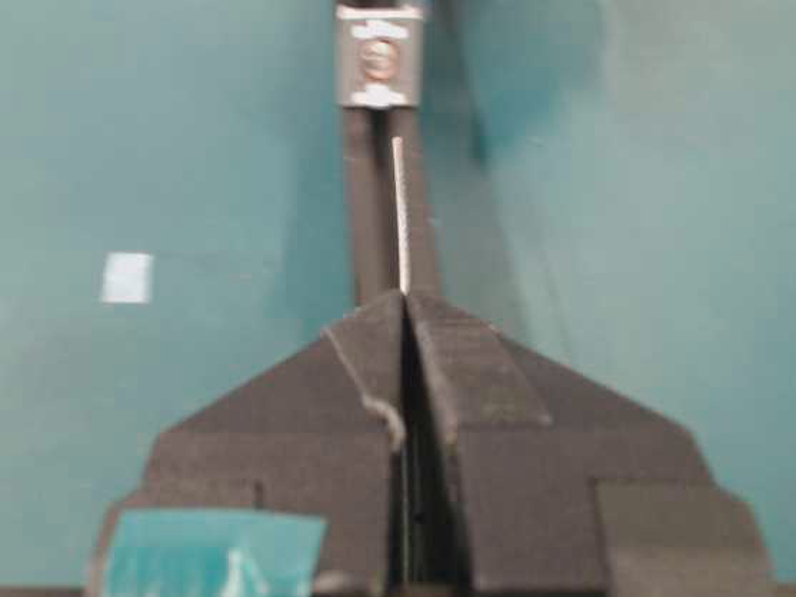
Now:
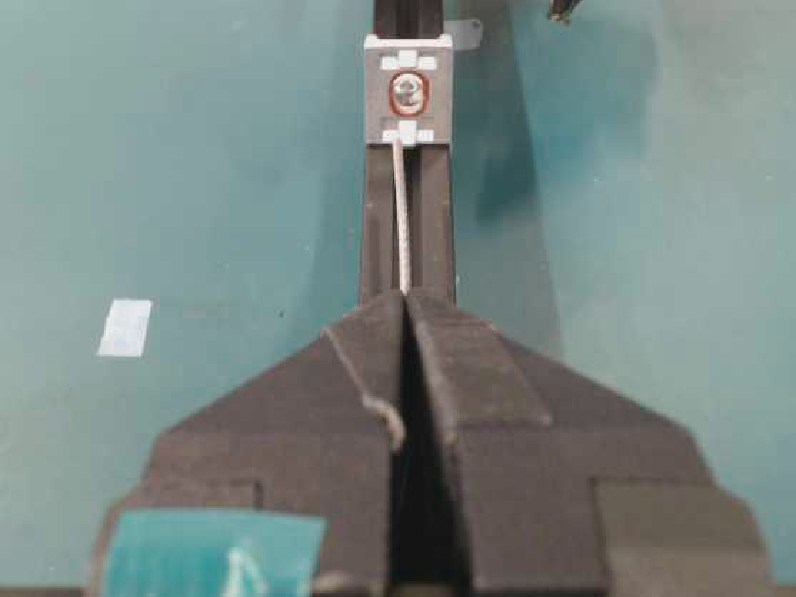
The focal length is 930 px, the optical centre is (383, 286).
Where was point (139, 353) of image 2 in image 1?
[141, 300]
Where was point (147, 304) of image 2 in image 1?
[145, 257]
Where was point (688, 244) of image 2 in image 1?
[631, 195]
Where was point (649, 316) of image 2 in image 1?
[598, 258]
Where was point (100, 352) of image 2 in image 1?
[103, 298]
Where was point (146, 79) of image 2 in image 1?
[128, 51]
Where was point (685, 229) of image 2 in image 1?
[628, 182]
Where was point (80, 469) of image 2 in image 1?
[93, 403]
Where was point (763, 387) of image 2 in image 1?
[698, 318]
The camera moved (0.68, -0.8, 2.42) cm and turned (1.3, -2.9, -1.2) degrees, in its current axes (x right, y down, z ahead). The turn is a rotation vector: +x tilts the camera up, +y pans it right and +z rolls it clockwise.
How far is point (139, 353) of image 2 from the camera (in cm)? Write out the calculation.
Match in image 1: (141, 300)
Lens distortion: small
Corrected for the turn = (141, 300) rotated by (-1.3, 2.9, 1.2) degrees = (190, 316)
Disparity in x = 190 - 139 = 51 px
Pixels from centre = 190 - 383 = -193 px
Depth = (focal length · move right - pixels from centre · move ahead) / disparity = (930 · 0.68 - (-193) · 2.42) / 51 = (632.4 - (-467.06)) / 51 = 1099.46 / 51 = 21.6 cm
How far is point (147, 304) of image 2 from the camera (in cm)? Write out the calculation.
Match in image 1: (145, 257)
Lens distortion: small
Corrected for the turn = (145, 257) rotated by (-1.3, 2.9, 1.2) degrees = (195, 274)
Disparity in x = 195 - 147 = 48 px
Pixels from centre = 195 - 383 = -188 px
Depth = (focal length · move right - pixels from centre · move ahead) / disparity = (930 · 0.68 - (-188) · 2.42) / 48 = (632.4 - (-454.96)) / 48 = 1087.36 / 48 = 22.7 cm
